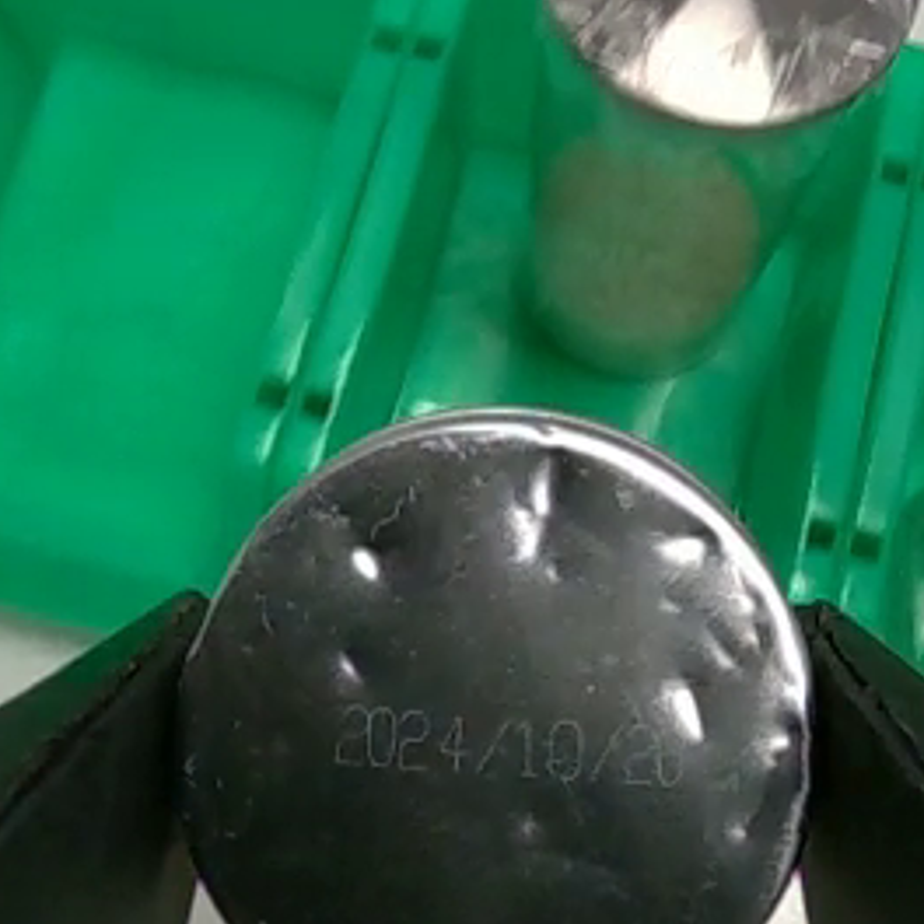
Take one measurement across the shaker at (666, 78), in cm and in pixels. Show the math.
Physical span ≈ 6.1 cm
Opposite edges: (539, 77), (875, 80)
Span in pixels = √((875 − 539)² + (80 − 77)²) = 336 px
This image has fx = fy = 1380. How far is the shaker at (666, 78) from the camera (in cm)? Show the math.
Depth = focal length × physical span ÷ span in pixels = 1380 × 6.1 ÷ 336 = 25.1 cm
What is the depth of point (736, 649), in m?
0.12
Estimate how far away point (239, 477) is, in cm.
29.3
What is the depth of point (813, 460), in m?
0.30
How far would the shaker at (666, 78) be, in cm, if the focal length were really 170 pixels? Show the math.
Depth = focal length × physical span ÷ span in pixels = 170 × 6.1 ÷ 336 = 3.1 cm
